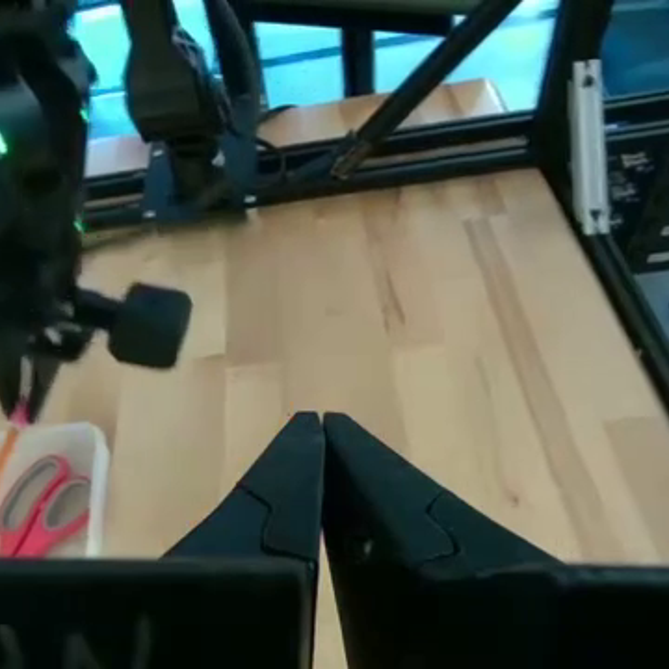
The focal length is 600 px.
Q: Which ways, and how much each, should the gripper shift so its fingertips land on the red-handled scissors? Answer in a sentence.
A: The fingertips will meet the red-handled scissors after a gripper-frame move of 17.9 centimetres to the left, 22.3 centimetres down and 28.5 centimetres forward.
